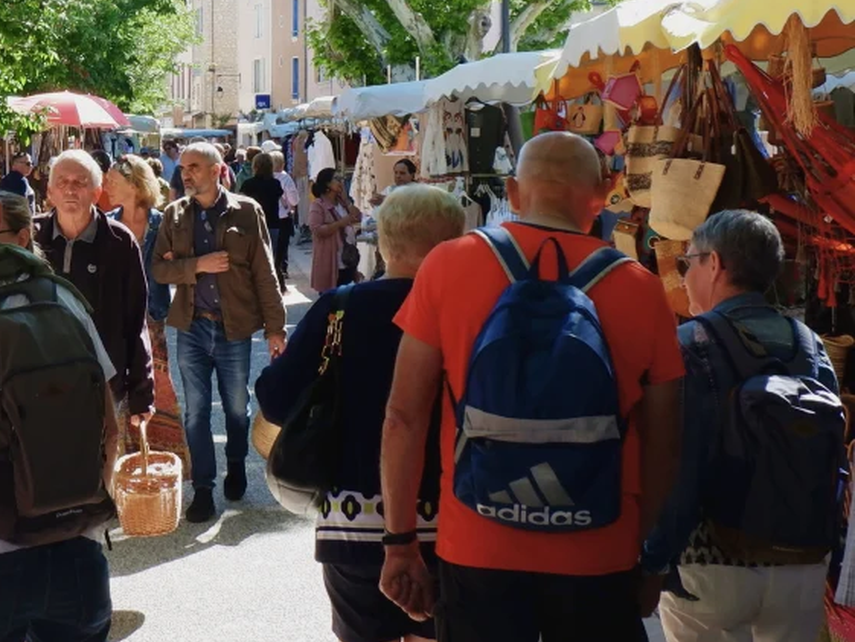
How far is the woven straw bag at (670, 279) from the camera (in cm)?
608.2
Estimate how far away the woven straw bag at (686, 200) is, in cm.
564.1
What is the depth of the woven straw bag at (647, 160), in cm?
623.0
